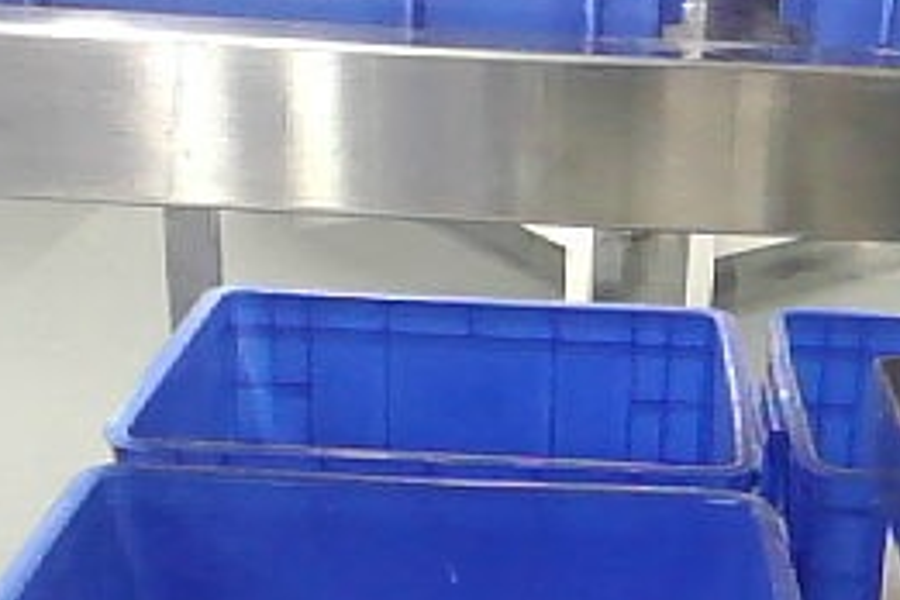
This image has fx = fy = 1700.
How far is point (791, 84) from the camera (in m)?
0.568
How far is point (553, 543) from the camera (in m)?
0.992
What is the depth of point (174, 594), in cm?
101.5
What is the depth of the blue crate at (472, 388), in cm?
111.6
